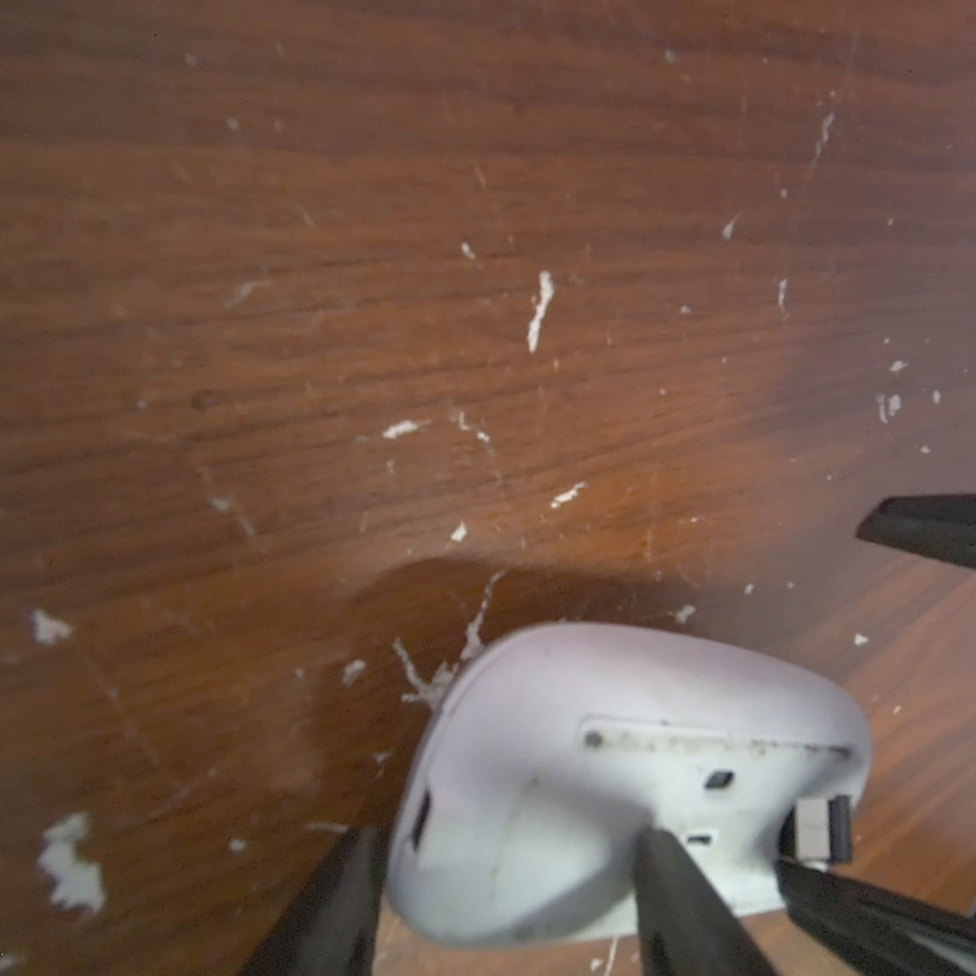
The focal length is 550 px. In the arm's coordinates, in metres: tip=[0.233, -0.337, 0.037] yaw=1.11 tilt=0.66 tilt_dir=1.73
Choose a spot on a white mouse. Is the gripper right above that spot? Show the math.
White mouse: pixel (604, 729)
Going straight down, the gripper lands at: (499, 826)
Offset right in the picture: about 0.014 m
Offset up in the picture: about 0.017 m
Picture right, in the arm's axes = (cos(yaw), sin(yaw)) = (cos(1.11), sin(1.11)) = (0.445, 0.896)
Picture up, in the arm's axes = (-sin(yaw), cos(yaw)) = (-0.896, 0.445)
Move = offset right * picture right + offset up * picture up = 0.014 * (0.445, 0.896) + 0.017 * (-0.896, 0.445) = (-0.009, 0.020) m
Target = tip + move = (0.233, -0.337) + (-0.009, 0.020) = (0.224, -0.317) m
Distance to move = sqrt((-0.009)^2 + 0.020^2) = 0.022 m
Lined up (within 0.02 m)? 0.022 >= 0.02, so no
